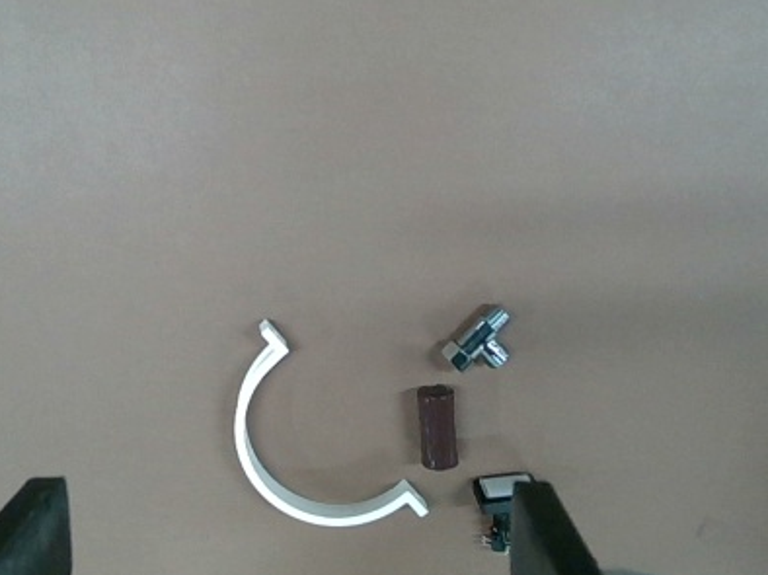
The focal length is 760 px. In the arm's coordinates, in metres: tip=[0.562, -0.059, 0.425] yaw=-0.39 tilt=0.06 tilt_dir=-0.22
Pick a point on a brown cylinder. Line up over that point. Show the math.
Brown cylinder: pixel (437, 423)
Going straight down, the gripper lands at: (295, 275)
Offset right in the image: about 0.108 m
Offset up in the image: about -0.117 m
Image right, in the arm's axes = (cos(yaw), sin(yaw)) = (cos(-0.39), sin(-0.39)) = (0.925, -0.380)
Image up, in the arm's axes = (-sin(yaw), cos(yaw)) = (0.380, 0.925)
Move = offset right * image right + offset up * image up = 0.108 * (0.925, -0.380) + (-0.117) * (0.380, 0.925) = (0.055, -0.149) m
Target = tip + move = (0.562, -0.059) + (0.055, -0.149) = (0.617, -0.208) m
Distance to move = sqrt(0.055^2 + (-0.149)^2) = 0.159 m
Lined up to begin with (within 0.02 m)? 0.159 >= 0.02, so no
